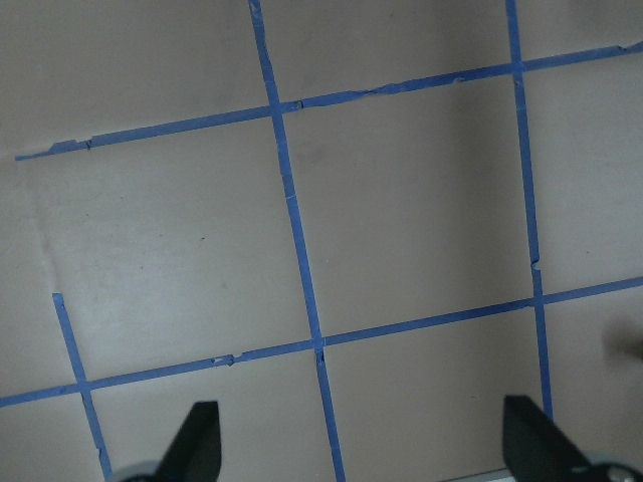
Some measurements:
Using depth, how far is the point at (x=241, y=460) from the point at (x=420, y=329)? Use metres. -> roughly 0.241 metres
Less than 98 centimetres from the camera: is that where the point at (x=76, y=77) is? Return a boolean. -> true
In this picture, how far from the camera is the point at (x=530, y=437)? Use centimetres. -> 12.5 centimetres.
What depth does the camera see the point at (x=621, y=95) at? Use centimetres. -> 46.5 centimetres, roughly.
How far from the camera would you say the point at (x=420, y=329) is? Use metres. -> Maybe 0.496 metres.
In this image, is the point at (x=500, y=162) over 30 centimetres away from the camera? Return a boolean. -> true
